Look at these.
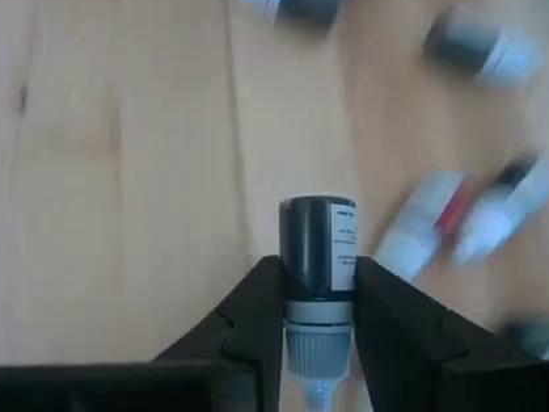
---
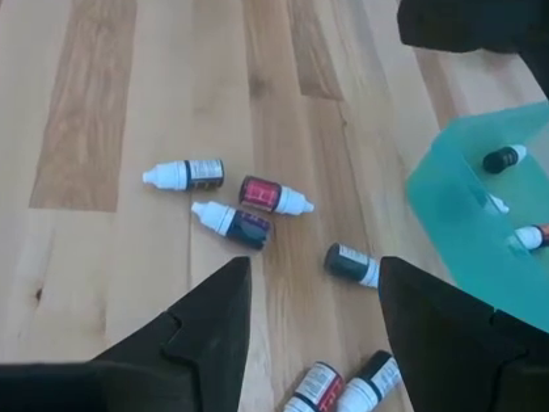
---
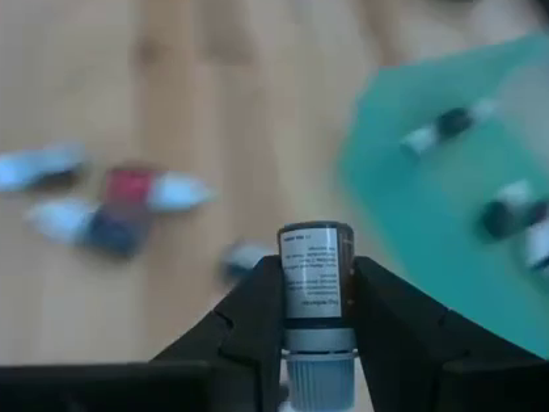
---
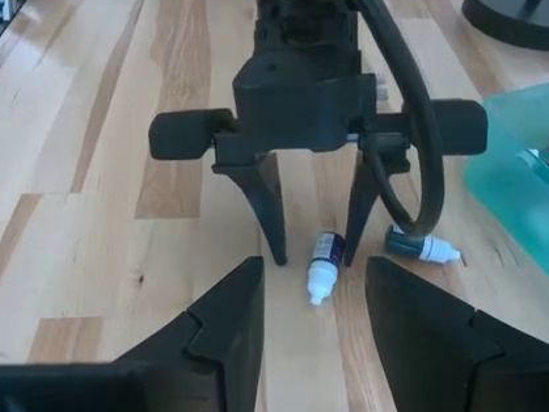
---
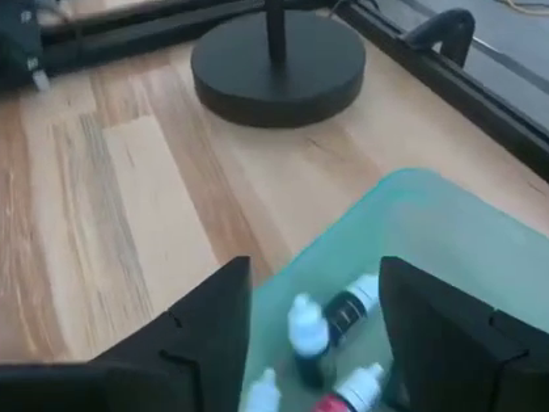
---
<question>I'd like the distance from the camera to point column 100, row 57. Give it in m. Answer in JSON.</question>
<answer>{"result_m": 0.416}</answer>
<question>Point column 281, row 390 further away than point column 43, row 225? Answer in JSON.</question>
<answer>{"result": false}</answer>
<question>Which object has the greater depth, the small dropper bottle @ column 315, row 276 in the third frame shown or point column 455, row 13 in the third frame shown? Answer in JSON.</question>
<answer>{"result": "point column 455, row 13 in the third frame shown"}</answer>
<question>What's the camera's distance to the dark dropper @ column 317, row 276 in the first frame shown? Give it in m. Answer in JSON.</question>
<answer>{"result_m": 0.093}</answer>
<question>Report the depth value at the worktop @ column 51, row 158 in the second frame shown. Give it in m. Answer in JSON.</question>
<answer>{"result_m": 0.254}</answer>
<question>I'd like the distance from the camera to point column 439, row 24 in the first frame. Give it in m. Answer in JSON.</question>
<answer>{"result_m": 0.174}</answer>
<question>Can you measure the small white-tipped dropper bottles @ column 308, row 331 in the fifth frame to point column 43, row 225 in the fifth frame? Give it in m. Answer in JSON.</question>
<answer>{"result_m": 0.203}</answer>
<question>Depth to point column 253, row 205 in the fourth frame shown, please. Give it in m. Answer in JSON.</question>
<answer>{"result_m": 0.273}</answer>
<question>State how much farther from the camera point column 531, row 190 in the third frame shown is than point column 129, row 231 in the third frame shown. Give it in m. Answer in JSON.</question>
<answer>{"result_m": 0.110}</answer>
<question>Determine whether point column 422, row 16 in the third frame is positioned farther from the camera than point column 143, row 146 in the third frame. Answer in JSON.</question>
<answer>{"result": true}</answer>
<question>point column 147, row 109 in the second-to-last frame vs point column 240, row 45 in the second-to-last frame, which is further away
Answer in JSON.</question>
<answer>{"result": "point column 240, row 45 in the second-to-last frame"}</answer>
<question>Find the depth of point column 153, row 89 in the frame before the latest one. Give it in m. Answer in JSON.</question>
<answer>{"result_m": 0.404}</answer>
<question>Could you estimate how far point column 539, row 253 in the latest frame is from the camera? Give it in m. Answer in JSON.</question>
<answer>{"result_m": 0.195}</answer>
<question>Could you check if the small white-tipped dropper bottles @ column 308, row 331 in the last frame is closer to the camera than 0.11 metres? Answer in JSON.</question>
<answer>{"result": false}</answer>
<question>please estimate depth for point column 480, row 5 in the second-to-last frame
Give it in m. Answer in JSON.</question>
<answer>{"result_m": 0.487}</answer>
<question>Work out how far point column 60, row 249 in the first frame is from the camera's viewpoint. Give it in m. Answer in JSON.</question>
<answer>{"result_m": 0.140}</answer>
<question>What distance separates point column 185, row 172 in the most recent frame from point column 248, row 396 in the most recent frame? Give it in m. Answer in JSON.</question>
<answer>{"result_m": 0.171}</answer>
